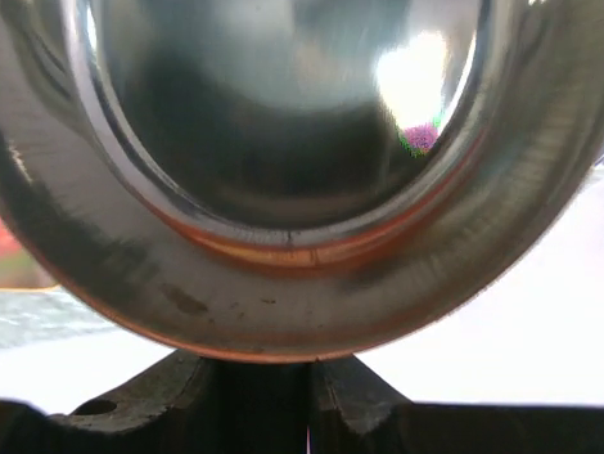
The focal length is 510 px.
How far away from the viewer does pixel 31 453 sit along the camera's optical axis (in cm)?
3.2

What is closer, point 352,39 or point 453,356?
point 352,39

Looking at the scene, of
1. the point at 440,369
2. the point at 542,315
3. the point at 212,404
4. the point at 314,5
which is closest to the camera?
the point at 212,404

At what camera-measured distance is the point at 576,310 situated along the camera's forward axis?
580 mm

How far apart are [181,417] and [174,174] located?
0.059 meters

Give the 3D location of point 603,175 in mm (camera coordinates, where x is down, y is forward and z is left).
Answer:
(-53, 533, -313)

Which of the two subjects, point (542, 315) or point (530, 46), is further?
point (542, 315)

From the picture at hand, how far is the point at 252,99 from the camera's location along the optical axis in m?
0.108

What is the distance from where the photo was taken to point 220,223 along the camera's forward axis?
109 mm

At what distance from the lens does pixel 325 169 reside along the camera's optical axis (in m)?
0.110

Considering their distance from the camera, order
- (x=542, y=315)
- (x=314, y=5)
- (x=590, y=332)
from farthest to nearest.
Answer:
1. (x=542, y=315)
2. (x=590, y=332)
3. (x=314, y=5)

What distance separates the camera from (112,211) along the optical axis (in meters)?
0.101

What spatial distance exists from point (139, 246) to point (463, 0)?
0.081 metres

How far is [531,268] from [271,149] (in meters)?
0.601

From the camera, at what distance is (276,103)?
10.8 cm

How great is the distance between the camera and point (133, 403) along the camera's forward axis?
7.0cm

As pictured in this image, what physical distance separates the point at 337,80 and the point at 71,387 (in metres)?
0.589

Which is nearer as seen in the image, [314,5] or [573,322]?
[314,5]

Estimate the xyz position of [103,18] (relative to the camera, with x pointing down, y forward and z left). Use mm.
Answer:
(-43, 103, 41)

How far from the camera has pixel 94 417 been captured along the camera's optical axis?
0.128 feet

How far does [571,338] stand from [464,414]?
0.643 meters

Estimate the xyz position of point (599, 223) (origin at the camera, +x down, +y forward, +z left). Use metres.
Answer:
(-0.004, 0.552, -0.321)
